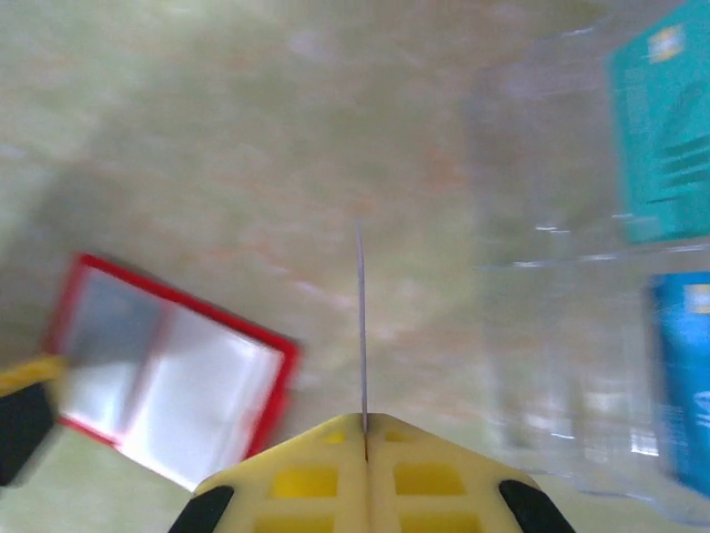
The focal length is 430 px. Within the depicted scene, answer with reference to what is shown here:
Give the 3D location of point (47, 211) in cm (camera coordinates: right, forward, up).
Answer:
(-20.9, 28.8, 3.7)

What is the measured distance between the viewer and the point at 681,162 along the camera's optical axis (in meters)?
0.160

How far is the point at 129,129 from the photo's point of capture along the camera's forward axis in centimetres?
28.0

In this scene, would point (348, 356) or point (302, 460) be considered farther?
point (348, 356)

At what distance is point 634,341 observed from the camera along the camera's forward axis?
0.226m

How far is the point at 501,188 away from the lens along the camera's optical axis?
24.1 centimetres

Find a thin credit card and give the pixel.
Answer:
(362, 322)

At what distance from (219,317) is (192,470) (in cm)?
9.3

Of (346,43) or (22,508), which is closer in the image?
(346,43)

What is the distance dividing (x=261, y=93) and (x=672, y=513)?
32.6 centimetres

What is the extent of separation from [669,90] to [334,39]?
179mm

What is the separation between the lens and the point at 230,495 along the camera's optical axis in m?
0.061

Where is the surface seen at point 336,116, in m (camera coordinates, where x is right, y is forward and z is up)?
(-0.013, 0.258, 0.090)

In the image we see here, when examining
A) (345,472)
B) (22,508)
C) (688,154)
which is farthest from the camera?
(22,508)

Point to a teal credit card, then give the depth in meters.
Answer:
[666, 133], 0.166 meters

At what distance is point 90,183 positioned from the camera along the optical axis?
0.283 meters

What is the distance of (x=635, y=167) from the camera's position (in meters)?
0.181

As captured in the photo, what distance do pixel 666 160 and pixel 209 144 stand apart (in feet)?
0.789

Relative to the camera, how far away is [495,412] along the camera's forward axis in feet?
0.776

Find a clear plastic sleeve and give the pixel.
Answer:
(555, 333)
